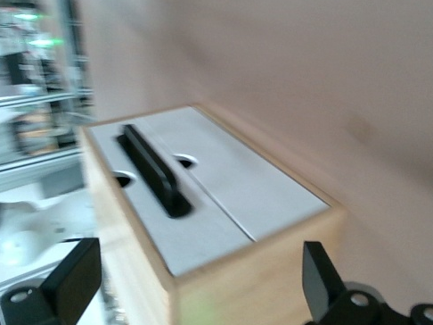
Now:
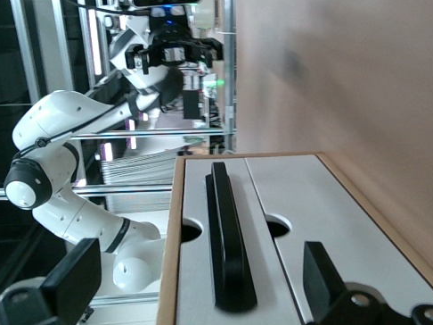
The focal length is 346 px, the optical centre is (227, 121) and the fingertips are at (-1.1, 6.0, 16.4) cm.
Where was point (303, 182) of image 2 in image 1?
[190, 128]
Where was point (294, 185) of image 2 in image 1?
[186, 131]
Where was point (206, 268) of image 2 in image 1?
[150, 199]
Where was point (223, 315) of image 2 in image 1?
[177, 219]
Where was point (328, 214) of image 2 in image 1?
[216, 147]
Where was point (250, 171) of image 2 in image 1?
[150, 127]
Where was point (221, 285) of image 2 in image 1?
[168, 204]
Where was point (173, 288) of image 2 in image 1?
[134, 216]
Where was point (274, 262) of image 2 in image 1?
[194, 183]
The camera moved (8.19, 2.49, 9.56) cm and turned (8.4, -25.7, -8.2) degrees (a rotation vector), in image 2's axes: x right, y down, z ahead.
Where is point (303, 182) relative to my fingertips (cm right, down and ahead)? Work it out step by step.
Match in image 1: (190, 128)
Lens distortion: small
Corrected for the turn = (190, 128) rotated by (-8.4, 25.7, 8.2) degrees = (346, 188)
Disparity in x = 346 − 303 = 43 px
Pixels from centre = 346 − 227 = 119 px
Depth = (focal length × move right − pixels from centre × move ahead) / disparity = (346 × 8.19 − 119 × 9.56) / 43 = (2833.74 − 1137.64) / 43 = 1696.1 / 43 = 39.4 cm
Right of the camera = (x − centre x) × depth / focal length = (303 − 227) × 39.4 / 346 = 8.7 cm
Down from the camera = (y − centre y) × depth / focal length = (182 − 121) × 39.4 / 346 = 6.9 cm
From the fingertips = (right, down, depth) − fingertips = (8.7, 6.9, 39.4) − (-1.1, 6.0, 16.4) = (9.8, 0.9, 23.0) cm
Would closing now pinch that exact spot? no
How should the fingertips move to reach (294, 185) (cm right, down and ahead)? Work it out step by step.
Match in image 1: (186, 131)
Lens distortion: small
Corrected for the turn = (186, 131) rotated by (-8.4, 25.7, 8.2) degrees = (341, 190)
Disparity in x = 341 − 294 = 47 px
Pixels from centre = 341 − 227 = 114 px
Depth = (focal length × move right − pixels from centre × move ahead) / disparity = (346 × 8.19 − 114 × 9.56) / 47 = (2833.74 − 1089.84) / 47 = 1743.9 / 47 = 37.1 cm
Right of the camera = (x − centre x) × depth / focal length = (294 − 227) × 37.1 / 346 = 7.2 cm
Down from the camera = (y − centre y) × depth / focal length = (185 − 121) × 37.1 / 346 = 6.9 cm
From the fingertips = (right, down, depth) − fingertips = (7.2, 6.9, 37.1) − (-1.1, 6.0, 16.4) = (8.3, 0.9, 20.7) cm
Would closing now pinch that exact spot? no
